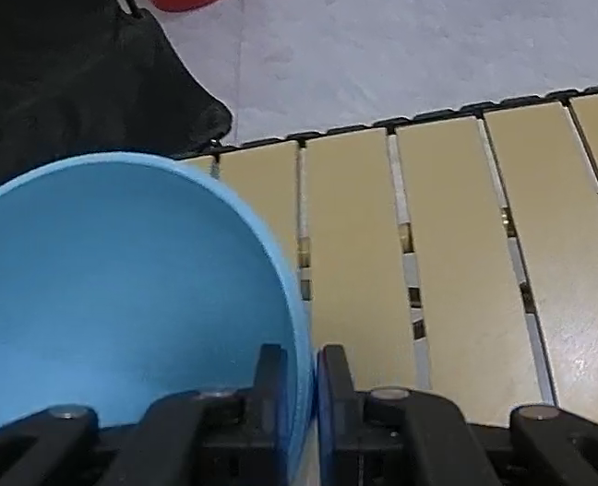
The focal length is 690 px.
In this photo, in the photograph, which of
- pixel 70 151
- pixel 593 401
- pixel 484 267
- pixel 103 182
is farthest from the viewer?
pixel 70 151

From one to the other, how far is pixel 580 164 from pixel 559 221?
4.5cm

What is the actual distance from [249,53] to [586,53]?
26.21 inches

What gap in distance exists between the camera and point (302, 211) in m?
0.415

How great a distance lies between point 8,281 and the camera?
205 mm

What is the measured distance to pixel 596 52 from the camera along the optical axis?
112.6 cm

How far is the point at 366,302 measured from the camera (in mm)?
364

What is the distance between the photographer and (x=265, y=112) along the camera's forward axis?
1.239 m

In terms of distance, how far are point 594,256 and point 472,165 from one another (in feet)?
0.316

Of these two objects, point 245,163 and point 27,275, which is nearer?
point 27,275

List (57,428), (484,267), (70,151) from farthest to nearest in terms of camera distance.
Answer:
(70,151) > (484,267) > (57,428)

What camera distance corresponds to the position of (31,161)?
3.053ft

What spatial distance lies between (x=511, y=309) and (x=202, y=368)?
0.190 meters

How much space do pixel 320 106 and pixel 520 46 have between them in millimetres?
388

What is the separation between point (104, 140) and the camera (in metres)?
0.940

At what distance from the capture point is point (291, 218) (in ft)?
1.349

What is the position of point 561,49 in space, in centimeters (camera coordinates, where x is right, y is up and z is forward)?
(47.9, 34.8, 114.9)

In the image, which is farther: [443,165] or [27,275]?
[443,165]

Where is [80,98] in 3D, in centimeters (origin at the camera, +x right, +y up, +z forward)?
(-31.9, 20.8, 94.9)

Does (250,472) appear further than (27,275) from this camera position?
No

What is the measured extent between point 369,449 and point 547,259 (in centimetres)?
28.2

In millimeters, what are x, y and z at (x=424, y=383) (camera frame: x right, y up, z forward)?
(62, -69, 330)

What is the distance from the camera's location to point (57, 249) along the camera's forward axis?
0.678 ft
